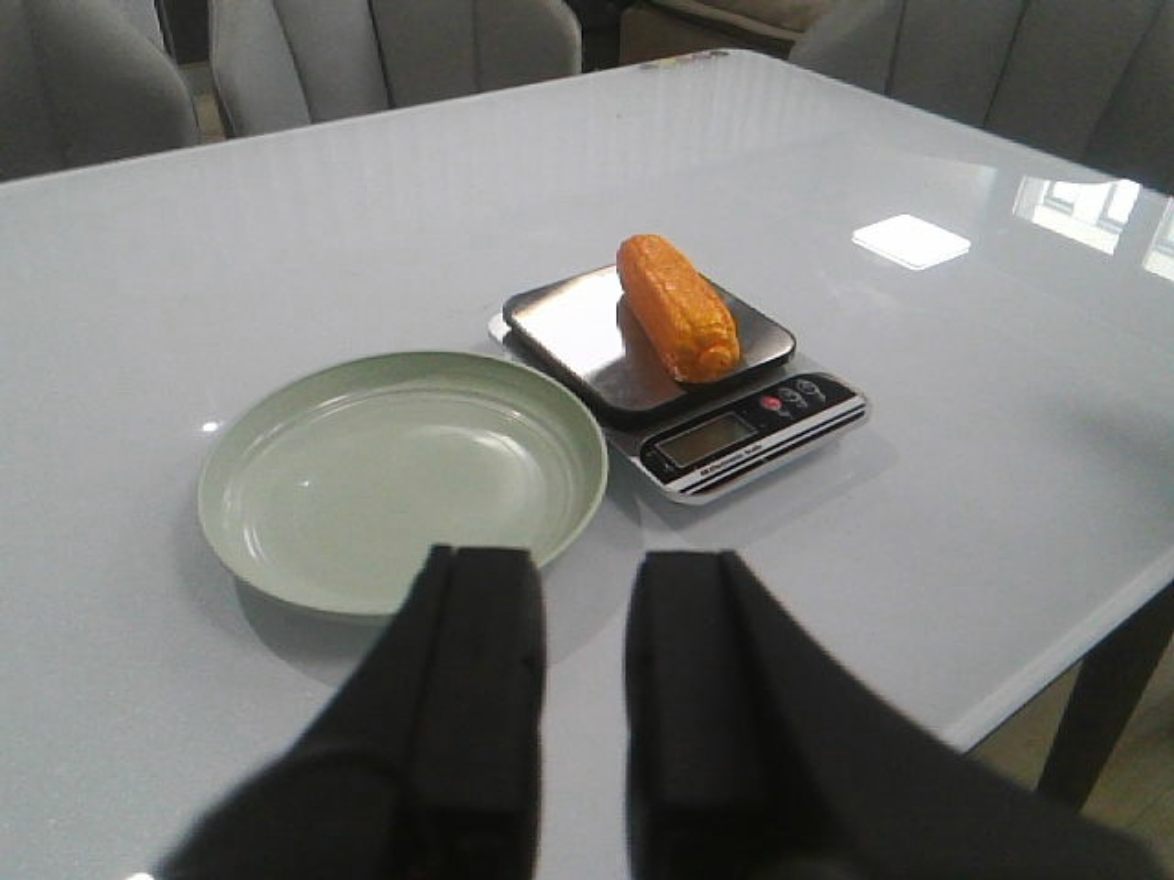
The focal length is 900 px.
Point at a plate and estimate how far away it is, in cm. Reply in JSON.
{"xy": [376, 459], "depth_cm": 47.7}
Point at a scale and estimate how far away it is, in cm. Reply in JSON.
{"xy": [707, 439], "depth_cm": 47.2}
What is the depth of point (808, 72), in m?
1.082
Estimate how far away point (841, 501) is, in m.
0.474
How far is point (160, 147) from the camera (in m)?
0.995
